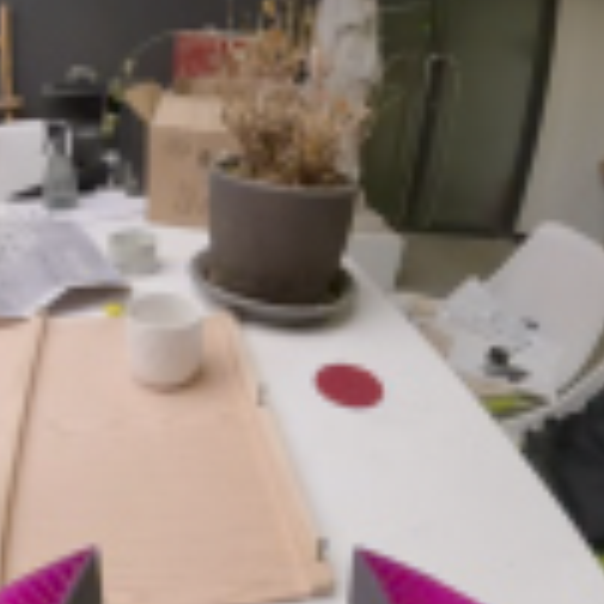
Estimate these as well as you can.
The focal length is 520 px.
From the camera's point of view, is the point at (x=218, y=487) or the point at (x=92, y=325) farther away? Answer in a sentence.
The point at (x=92, y=325) is farther.
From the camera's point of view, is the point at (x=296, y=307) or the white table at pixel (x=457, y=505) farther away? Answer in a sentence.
The point at (x=296, y=307) is farther.
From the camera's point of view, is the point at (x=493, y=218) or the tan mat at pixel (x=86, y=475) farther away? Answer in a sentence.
The point at (x=493, y=218) is farther.
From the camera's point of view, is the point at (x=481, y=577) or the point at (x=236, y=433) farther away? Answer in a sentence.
The point at (x=236, y=433) is farther.
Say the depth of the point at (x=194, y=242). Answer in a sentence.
I'd say 100.6 centimetres.
